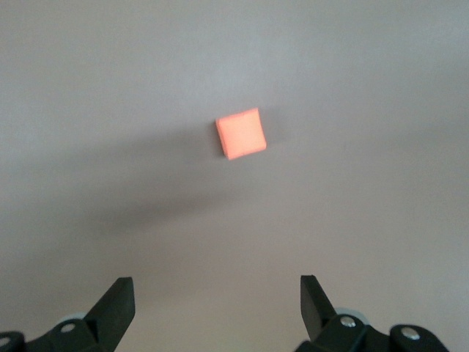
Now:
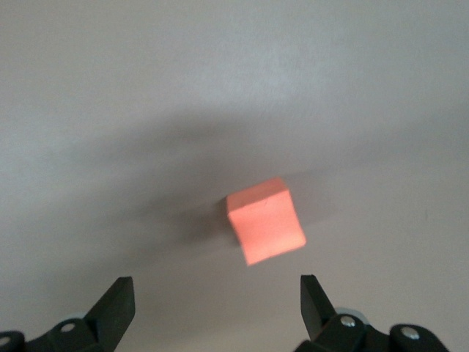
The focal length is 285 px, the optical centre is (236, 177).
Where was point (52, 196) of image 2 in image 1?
[88, 108]
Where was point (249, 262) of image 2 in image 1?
[229, 158]
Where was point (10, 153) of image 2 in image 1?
[60, 72]
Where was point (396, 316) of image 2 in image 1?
[323, 216]
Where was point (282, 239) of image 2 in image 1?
[252, 143]
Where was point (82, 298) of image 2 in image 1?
[101, 190]
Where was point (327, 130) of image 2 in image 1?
[284, 79]
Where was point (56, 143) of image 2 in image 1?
[97, 68]
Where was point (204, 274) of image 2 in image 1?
[194, 176]
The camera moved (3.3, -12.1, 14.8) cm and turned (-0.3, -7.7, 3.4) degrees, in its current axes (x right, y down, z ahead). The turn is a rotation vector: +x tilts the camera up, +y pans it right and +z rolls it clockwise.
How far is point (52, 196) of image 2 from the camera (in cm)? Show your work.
In image 1: (88, 108)
Lens distortion: small
Without the rotation = (88, 108) rotated by (0.3, 7.7, -3.4) degrees = (130, 118)
Shift in x = 130 − 52 = 78 px
Pixels from centre = 130 − 236 = -106 px
Depth = (focal length × move right − pixels from centre × move ahead) / shift = (285 × 3.3 − (-106) × 14.8) / 78 = (940.5 − (-1568.8)) / 78 = 2509.3 / 78 = 32.2 cm
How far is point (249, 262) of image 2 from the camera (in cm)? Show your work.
In image 1: (229, 158)
Lens distortion: small
Without the rotation = (229, 158) rotated by (0.3, 7.7, -3.4) degrees = (266, 156)
Shift in y = 156 − 262 = -106 px
Pixels from centre = 156 − 177 = -21 px
Depth = (focal length × move down − pixels from centre × move ahead) / shift = (285 × (-12.1) − (-21) × 14.8) / (-106) = (-3448.5 − (-310.8)) / (-106) = -3137.7 / (-106) = 29.6 cm
